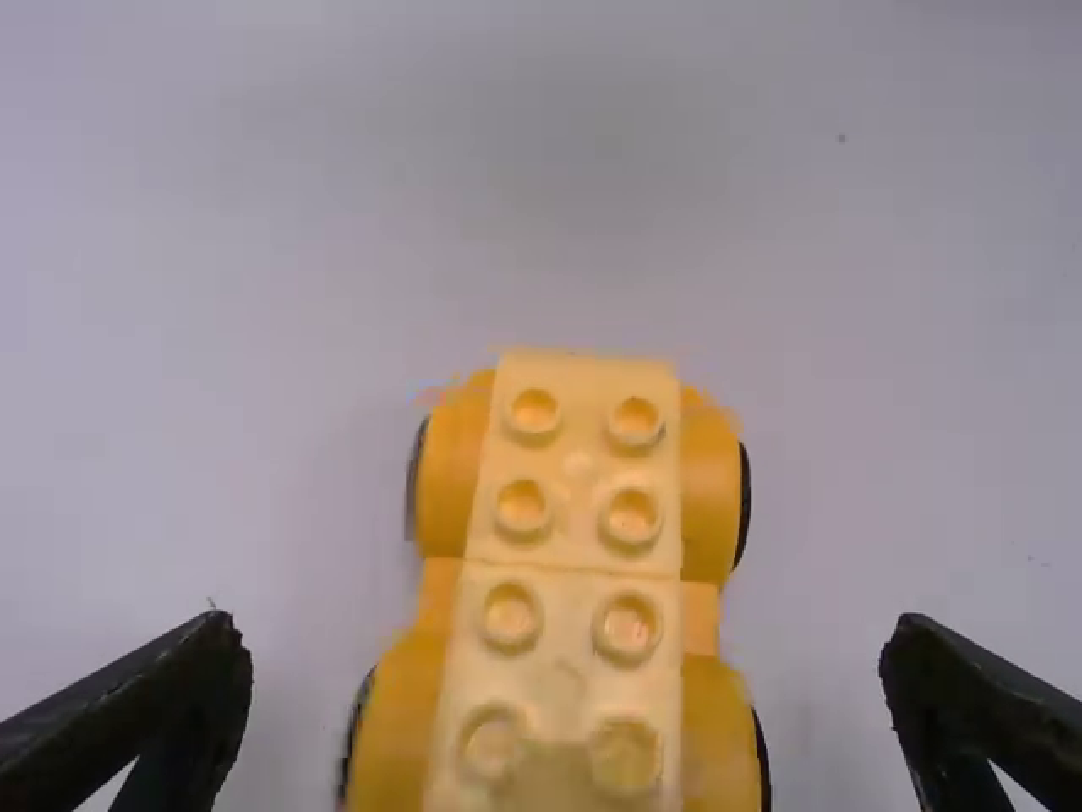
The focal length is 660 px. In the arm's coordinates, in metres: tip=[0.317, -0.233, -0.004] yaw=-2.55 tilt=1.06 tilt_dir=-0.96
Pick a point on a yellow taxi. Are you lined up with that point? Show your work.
Yellow taxi: pixel (575, 510)
Going straight down, the gripper lands at: (558, 651)
Gap right in the picture: about 0.003 m
Gap up in the picture: about 0.019 m
Picture right, in the arm's axes = (cos(yaw), sin(yaw)) = (cos(-2.55), sin(-2.55)) = (-0.830, -0.558)
Picture up, in the arm's axes = (-sin(yaw), cos(yaw)) = (0.558, -0.830)
Move = gap right * picture right + gap up * picture up = 0.003 * (-0.830, -0.558) + 0.019 * (0.558, -0.830) = (0.008, -0.017) m
Goal = tip + move = (0.317, -0.233) + (0.008, -0.017) = (0.325, -0.250) m
Distance to move = sqrt(0.008^2 + (-0.017)^2) = 0.019 m
Lined up (within 0.02 m)? 0.019 < 0.02, so yes
